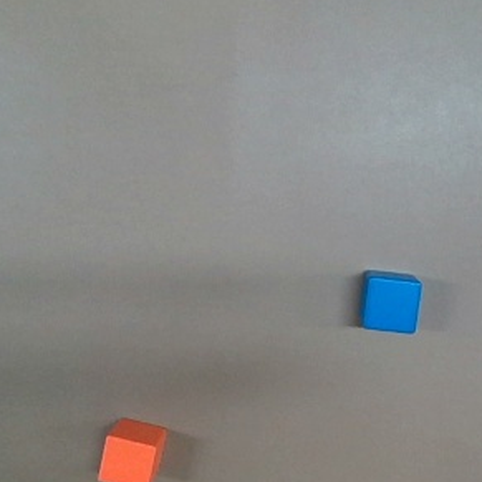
If the blue cube near (391, 303) and the orange-red cube near (130, 456) were both pushed leftward across the camera's view, which of the orange-red cube near (130, 456) or the blue cube near (391, 303) would be in the lead? the orange-red cube
For a viewer looking at a mirror reflection of this photo, which item sits on the right-hand side, the orange-red cube near (130, 456) or the blue cube near (391, 303)? the orange-red cube
